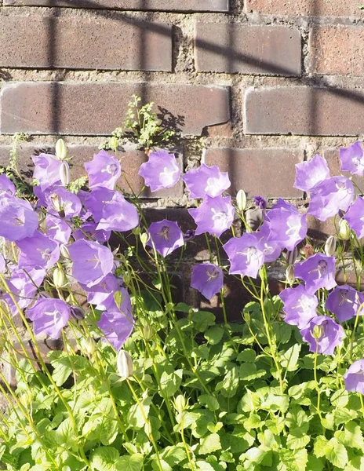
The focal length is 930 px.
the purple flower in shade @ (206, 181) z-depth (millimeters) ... 918
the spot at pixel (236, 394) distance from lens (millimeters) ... 926
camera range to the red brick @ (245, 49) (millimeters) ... 1003
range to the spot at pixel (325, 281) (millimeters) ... 867
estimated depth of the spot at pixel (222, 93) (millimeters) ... 998
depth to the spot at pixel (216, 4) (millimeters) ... 996
